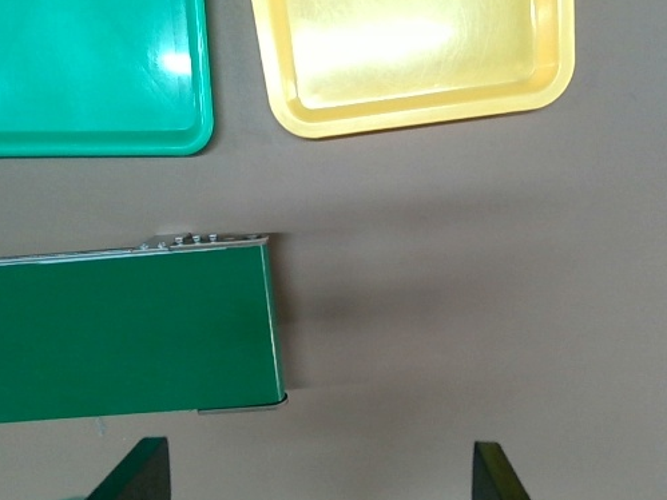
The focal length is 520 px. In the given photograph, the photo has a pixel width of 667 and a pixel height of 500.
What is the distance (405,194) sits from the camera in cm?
49.5

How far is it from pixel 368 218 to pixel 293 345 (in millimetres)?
153

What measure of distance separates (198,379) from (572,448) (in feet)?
1.353

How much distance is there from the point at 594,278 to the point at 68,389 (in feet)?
1.686

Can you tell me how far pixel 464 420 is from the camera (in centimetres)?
55.1

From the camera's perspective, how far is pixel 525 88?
1.498 feet

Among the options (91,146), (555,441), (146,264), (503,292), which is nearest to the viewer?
(146,264)

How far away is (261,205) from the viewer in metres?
0.501

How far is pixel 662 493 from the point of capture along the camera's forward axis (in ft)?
1.862

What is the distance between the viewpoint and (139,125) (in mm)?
486

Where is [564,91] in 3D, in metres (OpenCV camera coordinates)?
(0.212, -0.146, 0.467)

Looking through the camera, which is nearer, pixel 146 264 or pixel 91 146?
pixel 146 264

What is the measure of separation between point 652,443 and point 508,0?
492 mm

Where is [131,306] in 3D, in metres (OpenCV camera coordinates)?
(-0.174, 0.049, 0.455)

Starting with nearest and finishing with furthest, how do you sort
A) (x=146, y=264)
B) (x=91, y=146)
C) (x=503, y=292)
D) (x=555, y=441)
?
(x=146, y=264) < (x=91, y=146) < (x=503, y=292) < (x=555, y=441)

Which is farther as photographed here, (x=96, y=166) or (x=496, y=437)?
(x=496, y=437)

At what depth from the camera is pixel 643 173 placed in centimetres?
48.3

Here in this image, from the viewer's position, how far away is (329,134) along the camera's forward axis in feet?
1.524

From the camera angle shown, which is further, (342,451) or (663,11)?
(342,451)

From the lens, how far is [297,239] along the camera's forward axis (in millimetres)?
508

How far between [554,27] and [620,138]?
4.89 inches

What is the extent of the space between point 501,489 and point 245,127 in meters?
0.422

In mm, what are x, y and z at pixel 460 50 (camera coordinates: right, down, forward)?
(114, -179, 462)
